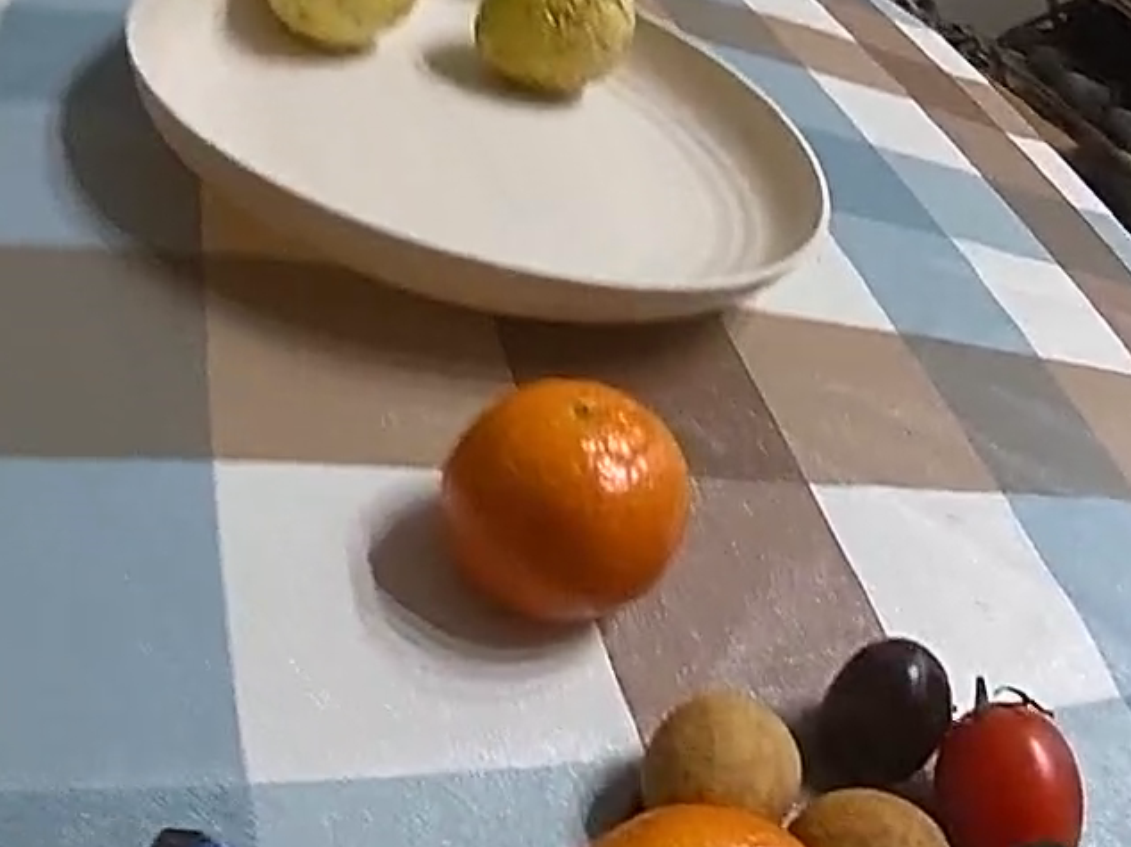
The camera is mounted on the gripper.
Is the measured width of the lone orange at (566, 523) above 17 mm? yes
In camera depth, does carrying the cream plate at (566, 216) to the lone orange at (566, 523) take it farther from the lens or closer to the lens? closer
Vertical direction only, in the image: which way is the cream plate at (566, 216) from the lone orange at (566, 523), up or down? up
